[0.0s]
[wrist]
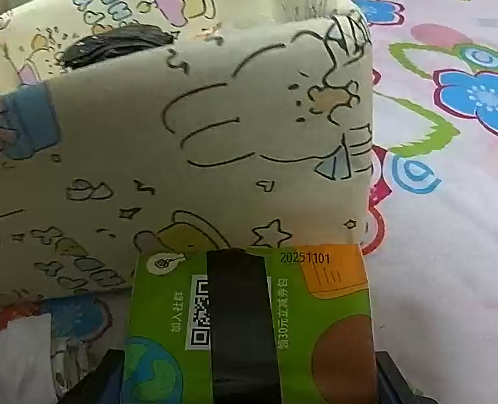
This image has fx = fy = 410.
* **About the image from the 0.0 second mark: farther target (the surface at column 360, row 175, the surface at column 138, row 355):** surface at column 360, row 175
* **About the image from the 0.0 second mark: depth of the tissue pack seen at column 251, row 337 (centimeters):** 10.4
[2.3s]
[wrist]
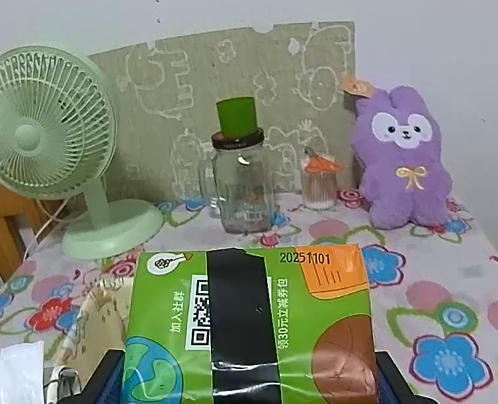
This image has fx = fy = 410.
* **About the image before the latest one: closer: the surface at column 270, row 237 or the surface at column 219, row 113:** surface at column 219, row 113
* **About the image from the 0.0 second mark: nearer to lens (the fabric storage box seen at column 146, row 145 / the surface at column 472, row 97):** fabric storage box seen at column 146, row 145
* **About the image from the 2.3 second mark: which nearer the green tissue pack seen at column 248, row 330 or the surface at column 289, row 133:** green tissue pack seen at column 248, row 330
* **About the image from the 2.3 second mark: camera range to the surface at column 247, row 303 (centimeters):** 11.1
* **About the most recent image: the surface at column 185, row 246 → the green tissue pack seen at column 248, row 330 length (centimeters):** 47.4
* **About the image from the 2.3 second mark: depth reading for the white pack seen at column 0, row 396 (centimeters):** 10.6
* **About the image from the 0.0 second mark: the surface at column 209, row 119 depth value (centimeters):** 10.2
